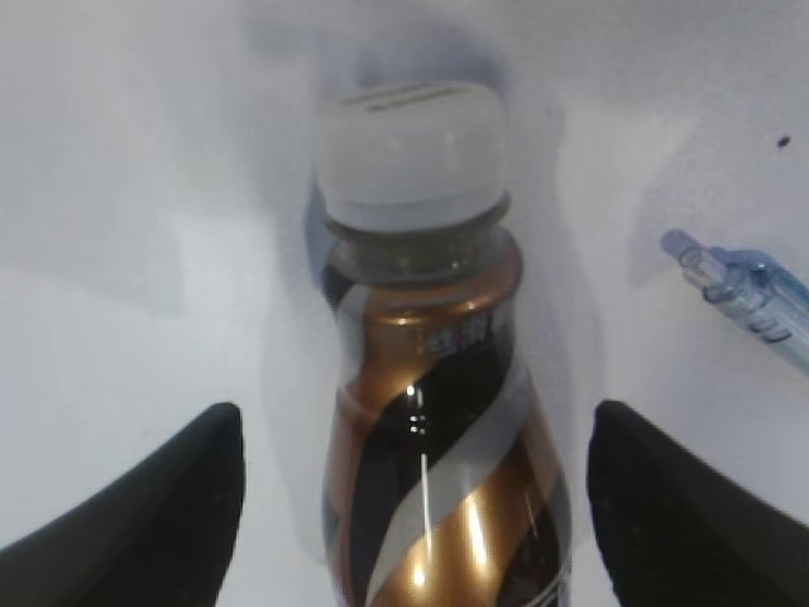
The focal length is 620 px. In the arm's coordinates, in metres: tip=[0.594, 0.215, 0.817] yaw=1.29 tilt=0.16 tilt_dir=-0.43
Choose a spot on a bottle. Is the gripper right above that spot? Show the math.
Bottle: at (436, 481)
Where the gripper would land: (417, 446)
Error right in the picture ≈ 0.004 m
Error up in the picture ≈ 0.000 m
Picture right, in the arm's axes = (cos(yaw), sin(yaw)) = (cos(1.29), sin(1.29)) = (0.277, 0.961)
Picture up, in the arm's axes = (-sin(yaw), cos(yaw)) = (-0.961, 0.277)
Move = error right × picture right + error up × picture up = 0.004 × (0.277, 0.961) + 0.000 × (-0.961, 0.277) = (0.001, 0.004) m
Goal = tip + move = (0.594, 0.215) + (0.001, 0.004) = (0.595, 0.219) m
Distance to move = √(0.001² + 0.004²) = 0.004 m
Lined up (within 0.02 m)? 0.004 < 0.02, so yes
